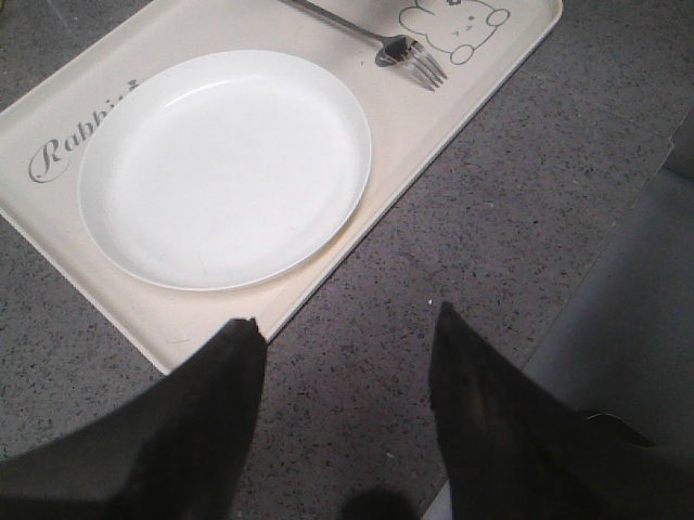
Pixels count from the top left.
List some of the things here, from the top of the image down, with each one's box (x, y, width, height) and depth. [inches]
silver metal fork: [288, 0, 159, 90]; 15.3 in
beige rectangular tray: [0, 0, 562, 373]; 15.3 in
white plate: [79, 51, 292, 239]; 13.8 in

